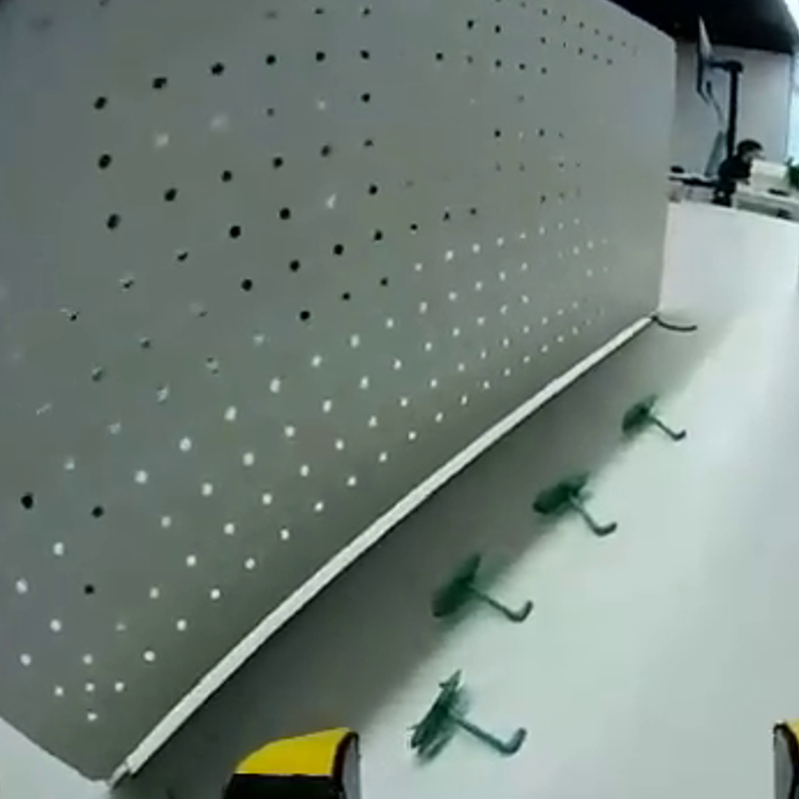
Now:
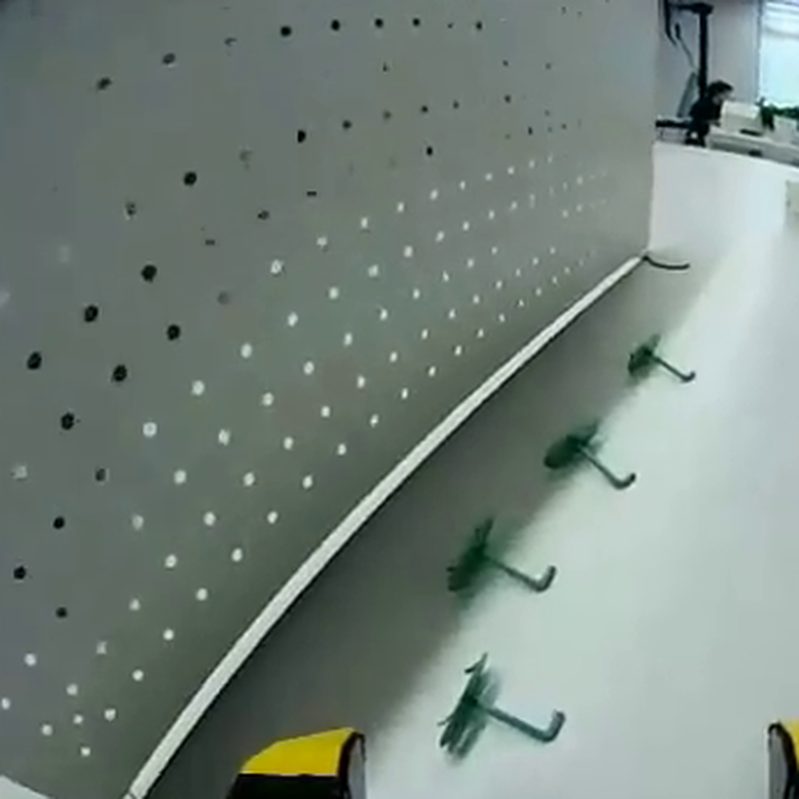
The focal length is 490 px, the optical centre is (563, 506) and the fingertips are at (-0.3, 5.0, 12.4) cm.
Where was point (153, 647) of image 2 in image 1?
[166, 634]
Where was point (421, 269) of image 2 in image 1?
[434, 324]
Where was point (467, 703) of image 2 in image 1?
[439, 713]
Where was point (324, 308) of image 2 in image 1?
[344, 353]
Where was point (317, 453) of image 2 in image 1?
[329, 482]
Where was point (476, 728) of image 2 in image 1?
[446, 737]
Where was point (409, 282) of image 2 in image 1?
[423, 336]
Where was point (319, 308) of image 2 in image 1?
[340, 353]
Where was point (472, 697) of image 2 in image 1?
[444, 708]
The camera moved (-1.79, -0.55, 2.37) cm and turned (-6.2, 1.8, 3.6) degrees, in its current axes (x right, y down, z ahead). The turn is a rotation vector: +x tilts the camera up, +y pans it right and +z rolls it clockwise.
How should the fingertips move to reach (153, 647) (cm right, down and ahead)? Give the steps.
In image 1: (166, 634)
Lens distortion: too large to triangulate
Depth by eye ≈ 15.1 cm
Right of the camera ≈ -18.0 cm
Down from the camera ≈ 6.2 cm
Offset = (right, down, depth) - fingertips = (-18.0, 6.2, 15.1) - (-0.3, 5.0, 12.4) = (-17.7, 1.2, 2.7) cm
Would the fingertips close on that exact spot? no
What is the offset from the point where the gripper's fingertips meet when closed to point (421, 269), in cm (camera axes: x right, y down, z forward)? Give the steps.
In image 1: (434, 324)
Lens distortion: too large to triangulate
Depth by eye ≈ 23.5 cm
Right of the camera ≈ -7.7 cm
Down from the camera ≈ -12.9 cm
Offset = (right, down, depth) - fingertips = (-7.7, -12.9, 23.5) - (-0.3, 5.0, 12.4) = (-7.4, -17.9, 11.1) cm
Would the fingertips close on that exact spot? no
